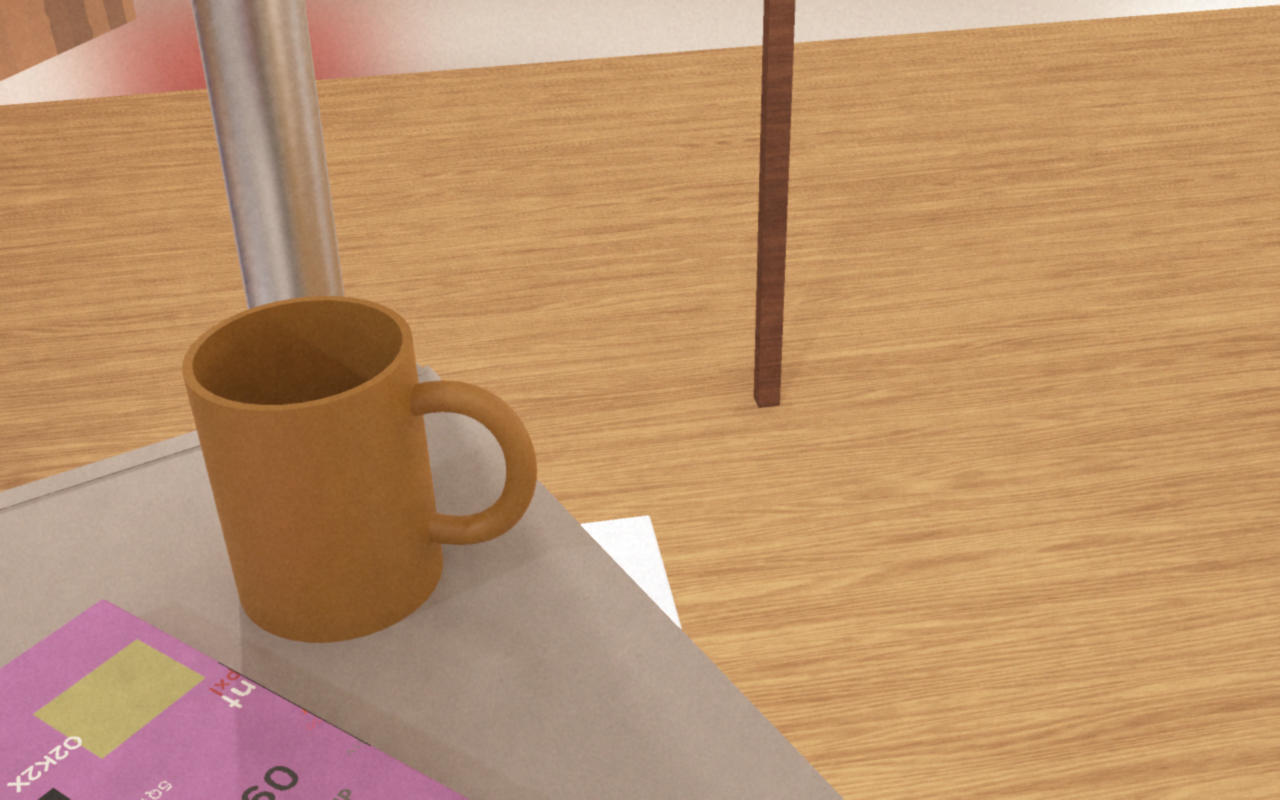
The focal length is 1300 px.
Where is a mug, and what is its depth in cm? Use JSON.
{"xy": [335, 464], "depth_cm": 38.4}
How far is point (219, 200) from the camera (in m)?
4.152
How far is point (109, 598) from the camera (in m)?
0.439
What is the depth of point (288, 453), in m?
0.378
